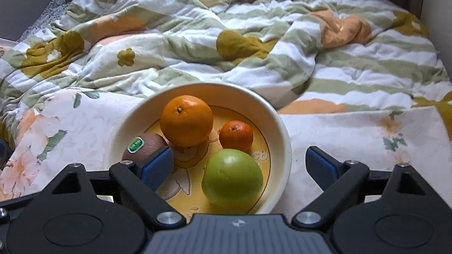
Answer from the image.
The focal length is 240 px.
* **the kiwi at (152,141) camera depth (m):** 0.22
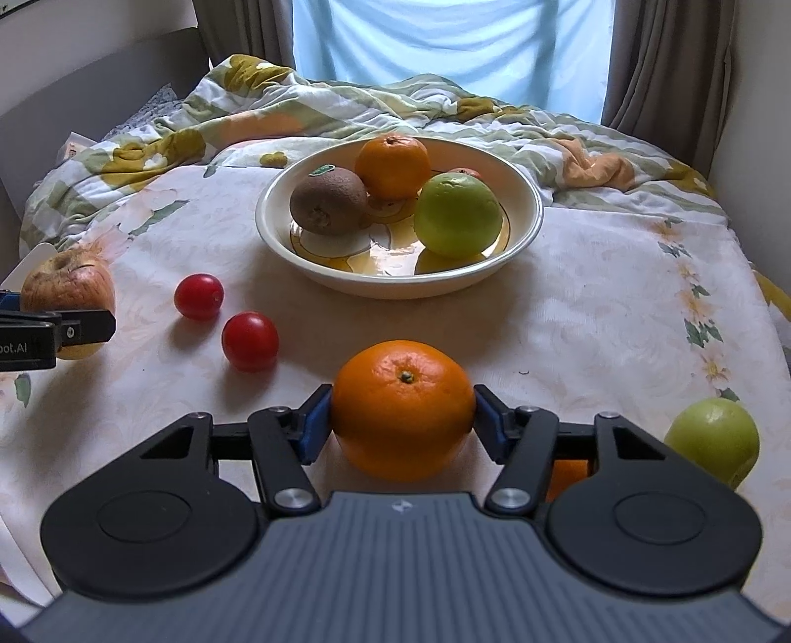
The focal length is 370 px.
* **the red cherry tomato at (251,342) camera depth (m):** 0.17
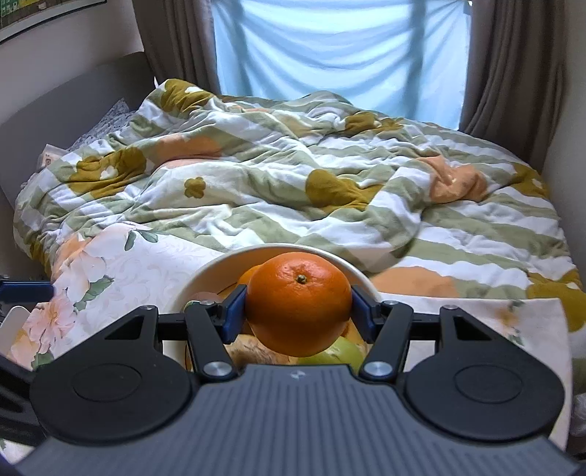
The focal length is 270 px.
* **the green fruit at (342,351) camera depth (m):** 0.16
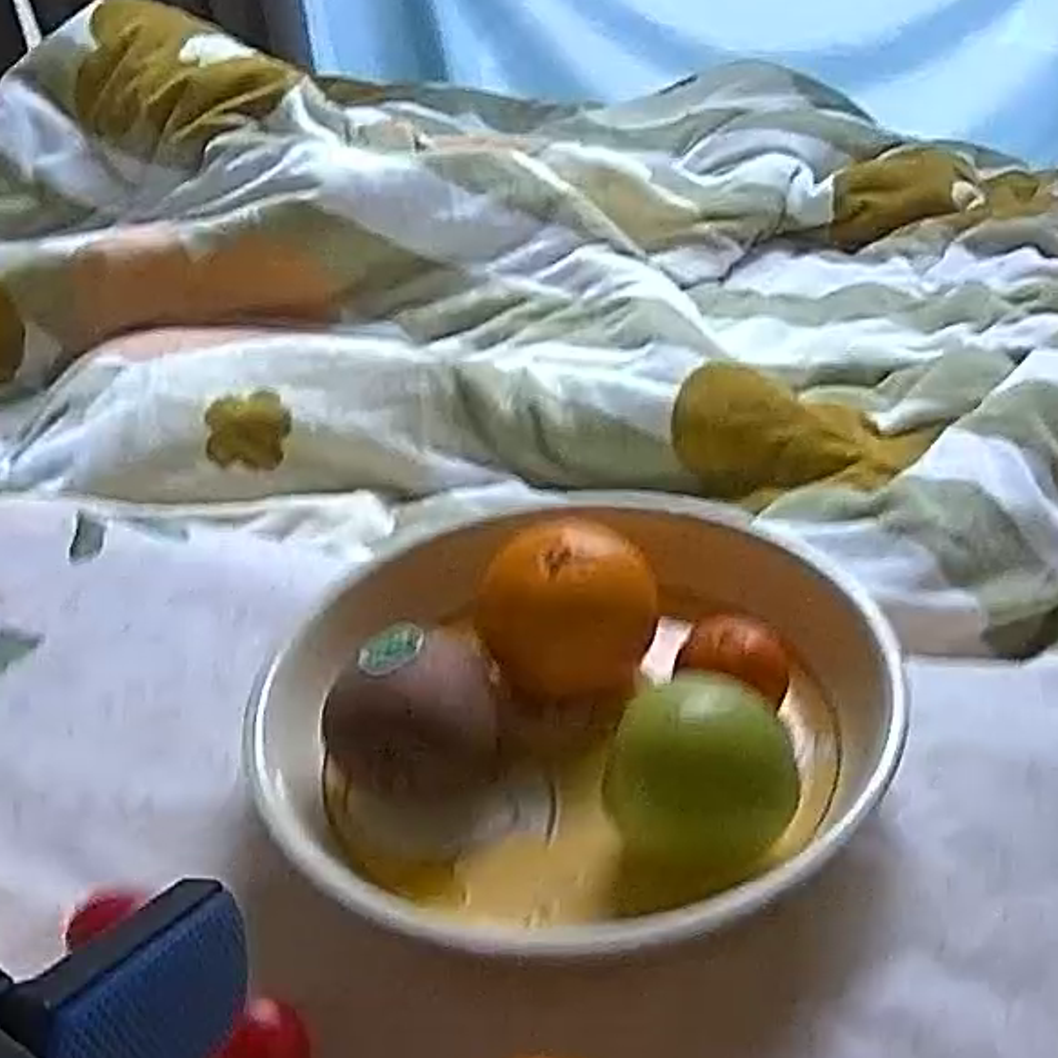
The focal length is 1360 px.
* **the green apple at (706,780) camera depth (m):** 0.36
